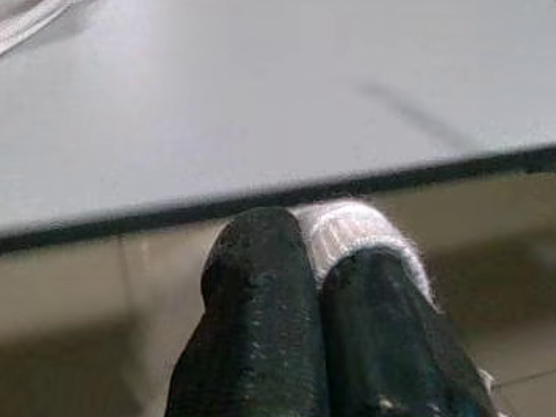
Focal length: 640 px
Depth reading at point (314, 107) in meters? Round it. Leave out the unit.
0.36

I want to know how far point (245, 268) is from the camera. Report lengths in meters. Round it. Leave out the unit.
0.08

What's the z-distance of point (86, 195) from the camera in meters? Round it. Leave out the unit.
0.30

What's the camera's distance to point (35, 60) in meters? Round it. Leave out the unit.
0.39

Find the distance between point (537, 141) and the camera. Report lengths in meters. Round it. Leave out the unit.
0.34

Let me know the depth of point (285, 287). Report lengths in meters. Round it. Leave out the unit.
0.07

